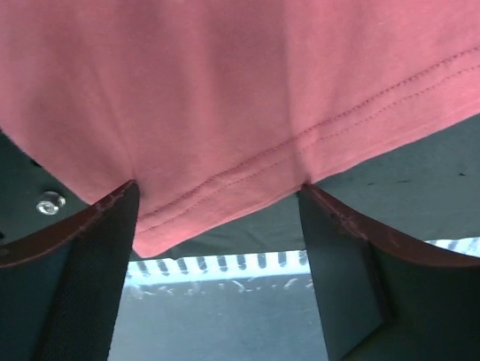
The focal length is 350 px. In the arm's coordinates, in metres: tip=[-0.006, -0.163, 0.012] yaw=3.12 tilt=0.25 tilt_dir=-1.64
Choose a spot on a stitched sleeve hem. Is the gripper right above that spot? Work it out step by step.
Stitched sleeve hem: at (237, 175)
Spot straight below the gripper: (221, 189)
Offset right in the picture ≈ 0.007 m
Offset up in the picture ≈ 0.008 m
Picture right, in the arm's axes = (cos(yaw), sin(yaw)) = (cos(3.12), sin(3.12)) = (-1.000, 0.022)
Picture up, in the arm's axes = (-sin(yaw), cos(yaw)) = (-0.022, -1.000)
Move = offset right * picture right + offset up * picture up = 0.007 * (-1.000, 0.022) + 0.008 * (-0.022, -1.000) = (-0.007, -0.008) m
New position = tip + move = (-0.006, -0.163) + (-0.007, -0.008) = (-0.013, -0.171) m
Distance to move = sqrt((-0.007)^2 + (-0.008)^2) = 0.011 m
Lined up (within 0.02 m)? 0.011 < 0.02, so yes
